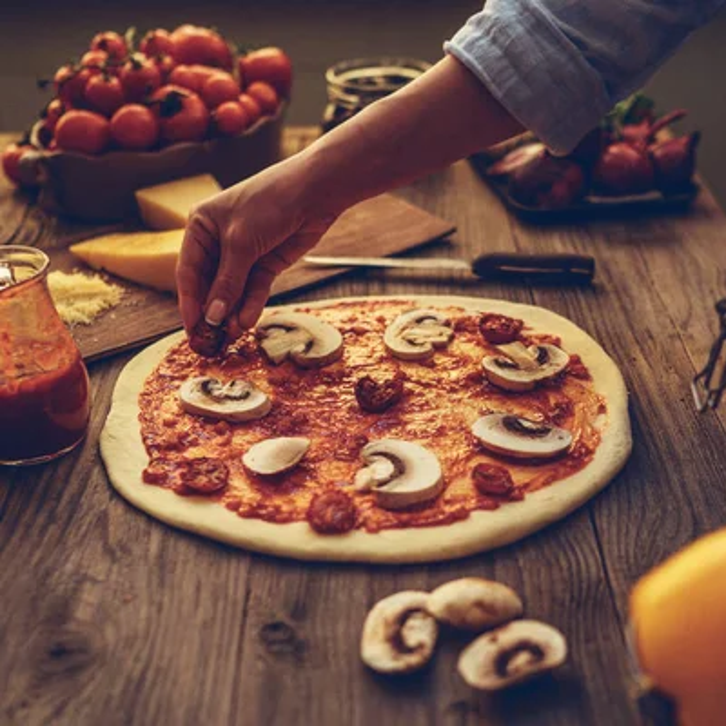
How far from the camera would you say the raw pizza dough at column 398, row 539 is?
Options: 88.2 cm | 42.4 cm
88.2 cm
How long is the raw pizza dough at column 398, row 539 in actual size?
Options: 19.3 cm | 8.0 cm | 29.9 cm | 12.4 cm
29.9 cm
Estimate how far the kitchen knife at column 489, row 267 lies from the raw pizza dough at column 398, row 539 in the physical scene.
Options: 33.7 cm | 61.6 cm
33.7 cm
